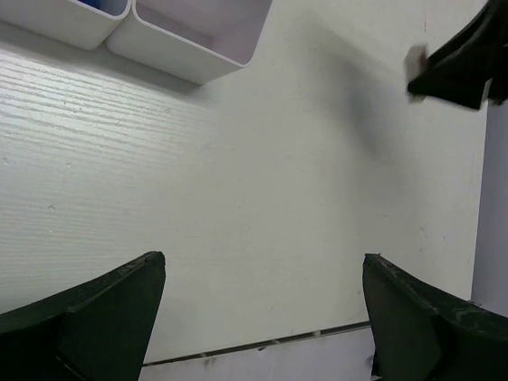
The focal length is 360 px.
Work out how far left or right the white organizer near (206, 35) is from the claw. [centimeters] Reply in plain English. The left/right displacement of the white organizer near (206, 35) relative to the tool tip is 6.0 cm left.
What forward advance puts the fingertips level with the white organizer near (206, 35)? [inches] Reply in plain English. Ignoring sideways offset, the white organizer near (206, 35) is ahead of the fingertips along the tool axis by 10.1 in.
